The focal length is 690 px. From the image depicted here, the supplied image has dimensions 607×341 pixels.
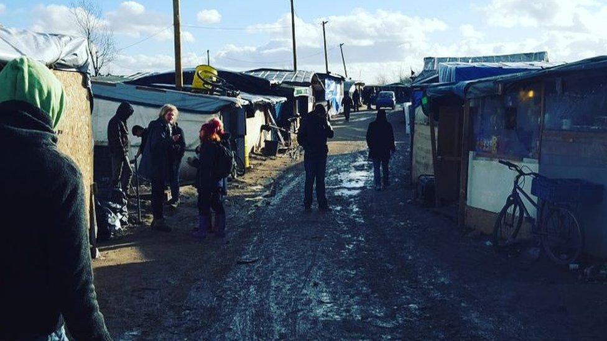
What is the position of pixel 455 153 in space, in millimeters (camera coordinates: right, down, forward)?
(2857, -315, 13055)

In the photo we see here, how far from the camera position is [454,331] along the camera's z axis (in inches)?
231

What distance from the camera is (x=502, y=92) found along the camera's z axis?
9664 millimetres

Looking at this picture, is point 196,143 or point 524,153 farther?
point 196,143

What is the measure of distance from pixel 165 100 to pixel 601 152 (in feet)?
36.0

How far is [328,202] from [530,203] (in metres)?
5.31

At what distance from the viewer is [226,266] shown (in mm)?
8414

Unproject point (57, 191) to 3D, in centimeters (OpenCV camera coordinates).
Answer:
(-84, 7, 237)

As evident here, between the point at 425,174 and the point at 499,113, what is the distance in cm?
476

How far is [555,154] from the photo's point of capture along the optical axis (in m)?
8.77

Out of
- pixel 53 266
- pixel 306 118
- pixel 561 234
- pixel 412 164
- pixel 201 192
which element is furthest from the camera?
pixel 412 164

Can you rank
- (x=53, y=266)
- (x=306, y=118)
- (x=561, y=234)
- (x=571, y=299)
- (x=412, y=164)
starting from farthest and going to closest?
(x=412, y=164) → (x=306, y=118) → (x=561, y=234) → (x=571, y=299) → (x=53, y=266)

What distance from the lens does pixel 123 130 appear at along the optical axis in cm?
1247

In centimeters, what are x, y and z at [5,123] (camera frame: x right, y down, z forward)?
(-102, -16, 238)

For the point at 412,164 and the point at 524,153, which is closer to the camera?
the point at 524,153

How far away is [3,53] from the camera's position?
566 centimetres

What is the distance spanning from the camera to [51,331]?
8.02 feet

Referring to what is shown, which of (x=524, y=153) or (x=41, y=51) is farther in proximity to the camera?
(x=524, y=153)

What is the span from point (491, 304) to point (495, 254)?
8.30 ft

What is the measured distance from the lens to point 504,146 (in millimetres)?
10000

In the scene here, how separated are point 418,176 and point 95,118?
7625mm

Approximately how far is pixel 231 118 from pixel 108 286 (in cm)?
1228

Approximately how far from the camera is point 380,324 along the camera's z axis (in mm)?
6125
